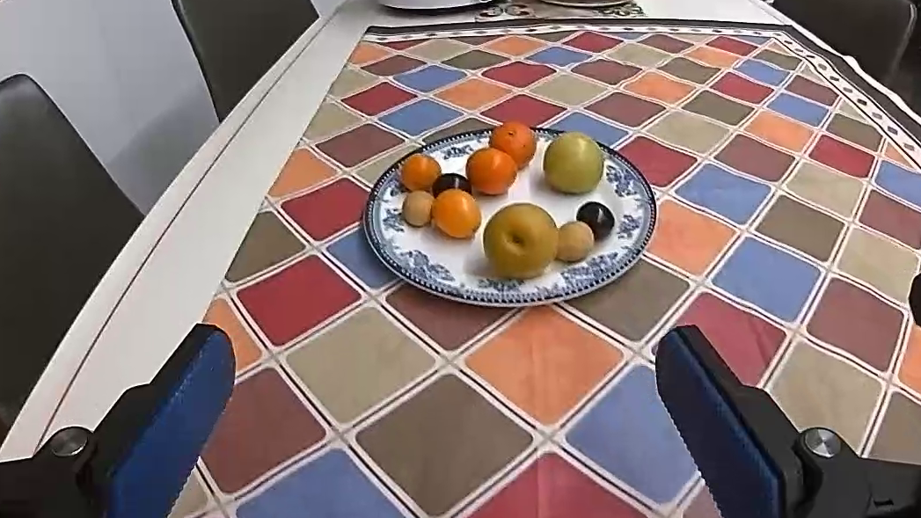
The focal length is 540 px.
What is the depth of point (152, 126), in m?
1.135
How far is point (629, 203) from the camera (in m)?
0.392
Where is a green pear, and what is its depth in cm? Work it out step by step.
Location: (573, 161)
Edges: (573, 132), (573, 193)
Size in the image = 193 − 132 = 61 px
Actual size ≈ 4.8 cm
Depth = focal length × actual size ÷ size in the image = 540 × 4.8 ÷ 61 = 42.5 cm
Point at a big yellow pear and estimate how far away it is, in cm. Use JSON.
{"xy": [520, 240], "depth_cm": 32.6}
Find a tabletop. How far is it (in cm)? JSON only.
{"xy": [171, 278], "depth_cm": 37.7}
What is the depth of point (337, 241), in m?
0.404
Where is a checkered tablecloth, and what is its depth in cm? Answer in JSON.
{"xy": [540, 515], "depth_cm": 21.4}
